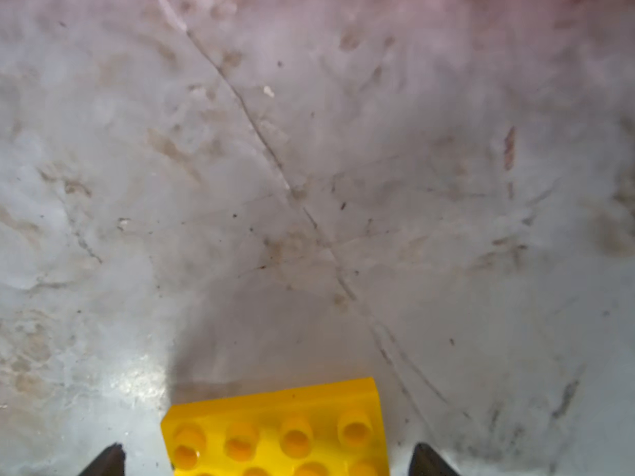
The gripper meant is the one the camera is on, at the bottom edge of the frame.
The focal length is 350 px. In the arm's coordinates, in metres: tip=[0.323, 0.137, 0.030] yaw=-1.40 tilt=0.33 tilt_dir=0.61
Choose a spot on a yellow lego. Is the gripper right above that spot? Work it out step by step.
Yellow lego: pixel (290, 449)
Going straight down, the gripper lands at: (265, 457)
Gap right in the image ≈ 0.007 m
Gap up in the image ≈ 0.004 m
Image right, in the arm's axes = (cos(yaw), sin(yaw)) = (cos(-1.40), sin(-1.40)) = (0.170, -0.985)
Image up, in the arm's axes = (-sin(yaw), cos(yaw)) = (0.985, 0.170)
Move = gap right · image right + gap up · image up = 0.007 · (0.170, -0.985) + 0.004 · (0.985, 0.170) = (0.005, -0.006) m
New position = tip + move = (0.323, 0.137) + (0.005, -0.006) = (0.328, 0.131) m
Length of the move = √(0.005² + (-0.006)²) = 0.008 m
Lined up (within 0.02 m)? 0.008 < 0.02, so yes
